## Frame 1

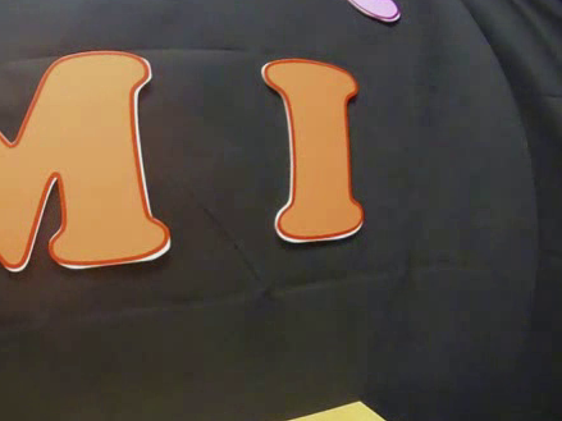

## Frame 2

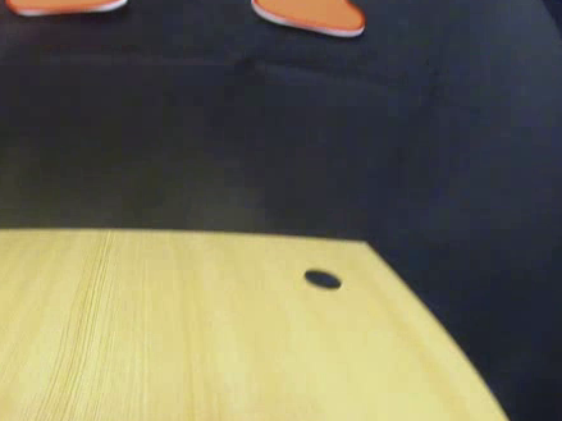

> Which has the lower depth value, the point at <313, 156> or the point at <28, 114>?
The point at <28, 114>
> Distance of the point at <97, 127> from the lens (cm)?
53.2cm
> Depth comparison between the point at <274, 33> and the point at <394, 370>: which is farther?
The point at <274, 33>
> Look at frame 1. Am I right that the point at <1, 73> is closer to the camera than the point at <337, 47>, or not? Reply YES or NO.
YES
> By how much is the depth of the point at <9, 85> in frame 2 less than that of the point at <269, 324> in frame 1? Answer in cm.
15.1cm
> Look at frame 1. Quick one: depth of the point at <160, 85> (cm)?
49.9cm
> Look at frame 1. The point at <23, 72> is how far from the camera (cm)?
41.3cm
